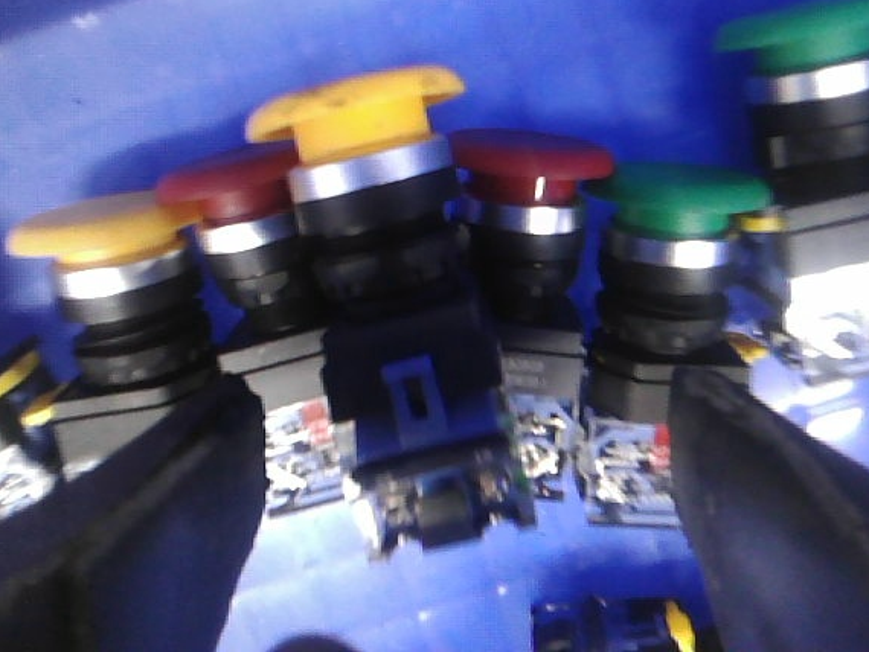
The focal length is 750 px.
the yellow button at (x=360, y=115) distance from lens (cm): 12.9
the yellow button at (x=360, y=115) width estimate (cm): 1.3
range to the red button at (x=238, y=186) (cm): 14.7
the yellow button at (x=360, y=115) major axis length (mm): 38
